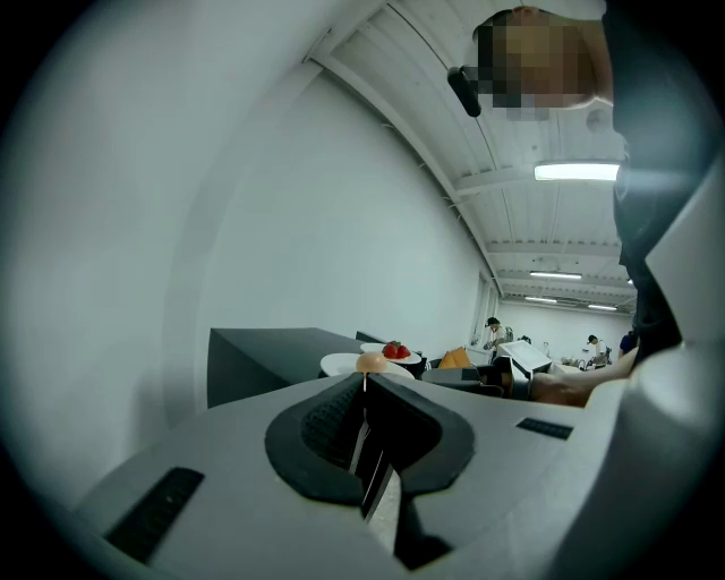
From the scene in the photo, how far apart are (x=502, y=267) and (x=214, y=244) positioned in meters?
5.041

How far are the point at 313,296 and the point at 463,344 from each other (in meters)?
2.964

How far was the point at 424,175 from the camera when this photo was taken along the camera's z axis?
5.036 ft

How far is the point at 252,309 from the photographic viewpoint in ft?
2.242

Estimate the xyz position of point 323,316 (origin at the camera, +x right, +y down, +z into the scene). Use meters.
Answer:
(-0.224, 0.150, 0.934)

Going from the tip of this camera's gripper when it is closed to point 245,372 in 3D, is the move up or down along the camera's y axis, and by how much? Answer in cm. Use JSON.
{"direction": "down", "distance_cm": 7.2}

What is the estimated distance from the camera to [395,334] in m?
1.383

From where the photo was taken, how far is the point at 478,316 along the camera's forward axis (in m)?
3.688

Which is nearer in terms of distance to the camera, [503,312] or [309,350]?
[309,350]

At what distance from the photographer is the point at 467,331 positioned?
2.791 meters

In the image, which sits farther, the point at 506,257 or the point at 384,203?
the point at 506,257

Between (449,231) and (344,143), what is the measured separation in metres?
1.593

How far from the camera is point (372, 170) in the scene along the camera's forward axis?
1085 millimetres

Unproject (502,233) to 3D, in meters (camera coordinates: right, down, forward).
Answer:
(2.376, -0.960, 2.383)

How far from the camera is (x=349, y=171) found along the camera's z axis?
96.5cm

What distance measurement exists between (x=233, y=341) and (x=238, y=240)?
1.856ft

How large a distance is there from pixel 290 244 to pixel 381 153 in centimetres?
104.1

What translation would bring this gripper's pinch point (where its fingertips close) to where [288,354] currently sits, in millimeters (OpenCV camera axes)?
(-140, 59, 165)

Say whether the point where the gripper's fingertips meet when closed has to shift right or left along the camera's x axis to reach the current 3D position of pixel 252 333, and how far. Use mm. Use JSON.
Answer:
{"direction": "left", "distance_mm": 254}

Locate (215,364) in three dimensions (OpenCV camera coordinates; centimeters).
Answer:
(-28.4, 14.4, 25.3)

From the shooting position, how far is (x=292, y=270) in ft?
2.631

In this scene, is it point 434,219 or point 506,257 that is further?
point 506,257

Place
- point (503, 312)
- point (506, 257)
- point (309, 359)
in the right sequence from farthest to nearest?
point (503, 312), point (506, 257), point (309, 359)

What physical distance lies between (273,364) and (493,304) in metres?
5.813

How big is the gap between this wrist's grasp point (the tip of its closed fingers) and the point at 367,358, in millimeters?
154

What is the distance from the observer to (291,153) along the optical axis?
71.6 cm

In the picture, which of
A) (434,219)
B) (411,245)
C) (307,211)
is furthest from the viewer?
(434,219)
